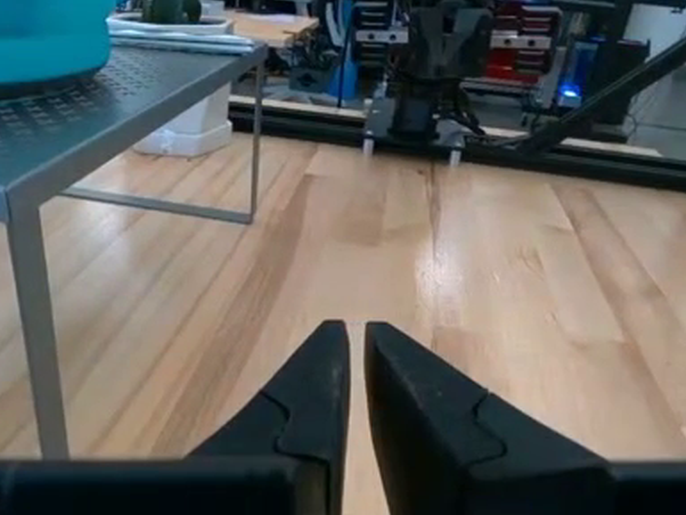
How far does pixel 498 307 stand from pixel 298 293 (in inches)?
5.76

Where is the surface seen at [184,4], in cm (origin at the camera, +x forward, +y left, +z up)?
(59.8, 16.9, 26.9)

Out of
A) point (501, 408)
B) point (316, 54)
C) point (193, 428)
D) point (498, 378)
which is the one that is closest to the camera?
point (501, 408)

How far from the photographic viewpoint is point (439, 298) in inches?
17.07

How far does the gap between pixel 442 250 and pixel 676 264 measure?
0.696ft

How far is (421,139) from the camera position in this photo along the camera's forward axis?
714 mm

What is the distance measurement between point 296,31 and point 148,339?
188.4 centimetres

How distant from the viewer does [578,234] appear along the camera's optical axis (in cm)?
56.7

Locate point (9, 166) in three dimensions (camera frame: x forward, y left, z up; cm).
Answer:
(17.8, 10.8, 2.9)

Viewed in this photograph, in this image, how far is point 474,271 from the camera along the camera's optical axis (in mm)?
474

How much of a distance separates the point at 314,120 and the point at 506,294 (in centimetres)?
40.9

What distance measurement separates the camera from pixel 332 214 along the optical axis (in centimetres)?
54.3

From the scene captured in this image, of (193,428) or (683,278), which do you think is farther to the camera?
(683,278)

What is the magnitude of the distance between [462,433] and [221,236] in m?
0.434

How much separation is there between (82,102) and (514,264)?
1.193 ft

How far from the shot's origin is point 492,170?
2.327 ft

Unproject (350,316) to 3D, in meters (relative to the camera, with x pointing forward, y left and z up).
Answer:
(0.398, -0.004, -0.040)

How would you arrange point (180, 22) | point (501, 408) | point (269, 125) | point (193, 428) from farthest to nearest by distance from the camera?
point (269, 125) → point (180, 22) → point (193, 428) → point (501, 408)

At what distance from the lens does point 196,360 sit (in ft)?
1.108

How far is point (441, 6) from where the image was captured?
0.501m

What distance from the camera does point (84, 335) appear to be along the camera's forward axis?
13.57 inches

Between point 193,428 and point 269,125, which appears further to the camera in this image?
point 269,125
